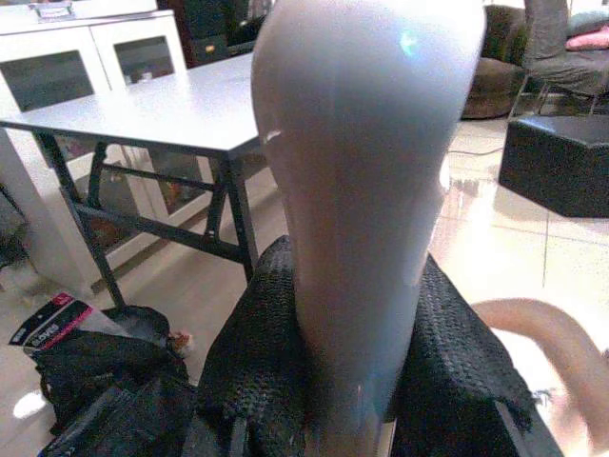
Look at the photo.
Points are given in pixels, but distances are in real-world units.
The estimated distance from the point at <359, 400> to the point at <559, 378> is 57.9 cm.
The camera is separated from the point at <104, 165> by 92.0 cm.
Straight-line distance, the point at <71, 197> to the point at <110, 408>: 49.6 cm.
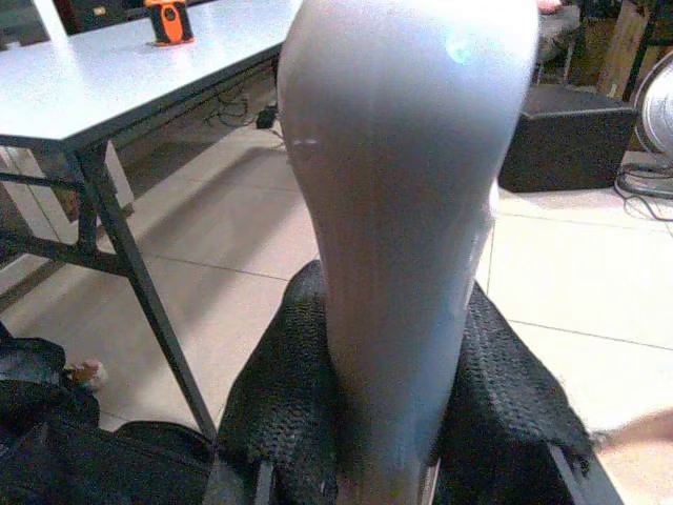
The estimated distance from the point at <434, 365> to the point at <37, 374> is 97.7 cm.
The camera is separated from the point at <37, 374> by 81.3 cm.
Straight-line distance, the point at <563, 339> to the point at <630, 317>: 18.8 cm.
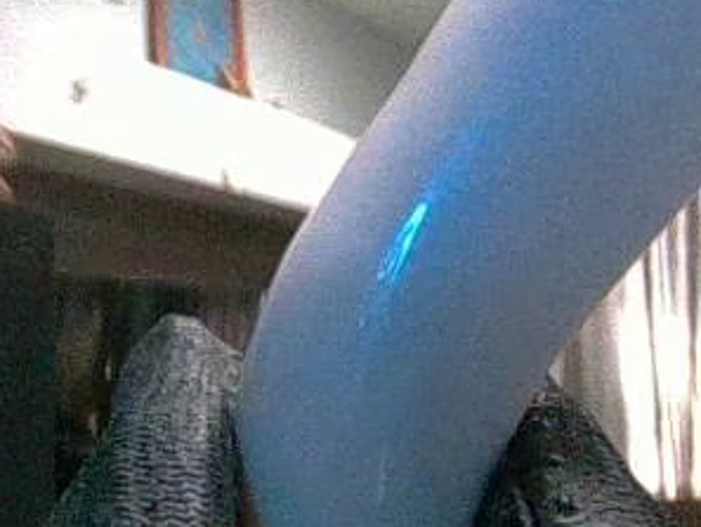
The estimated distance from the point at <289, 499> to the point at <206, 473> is 0.8 cm.
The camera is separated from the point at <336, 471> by 7.0 cm.
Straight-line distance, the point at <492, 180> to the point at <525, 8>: 1.3 cm.
